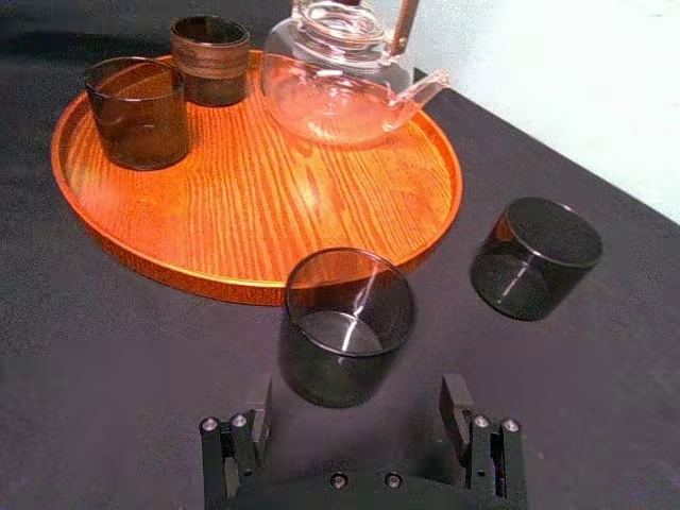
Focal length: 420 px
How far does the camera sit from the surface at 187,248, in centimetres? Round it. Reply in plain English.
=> The camera is separated from the surface at 187,248 by 28 centimetres.
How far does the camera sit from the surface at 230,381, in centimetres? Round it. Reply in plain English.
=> The camera is separated from the surface at 230,381 by 22 centimetres.
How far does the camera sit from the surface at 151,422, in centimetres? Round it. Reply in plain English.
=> The camera is separated from the surface at 151,422 by 20 centimetres.
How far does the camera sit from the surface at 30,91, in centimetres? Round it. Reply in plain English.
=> The camera is separated from the surface at 30,91 by 37 centimetres.
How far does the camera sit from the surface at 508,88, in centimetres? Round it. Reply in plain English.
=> The camera is separated from the surface at 508,88 by 49 centimetres.
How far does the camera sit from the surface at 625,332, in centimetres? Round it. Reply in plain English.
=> The camera is separated from the surface at 625,332 by 30 centimetres.
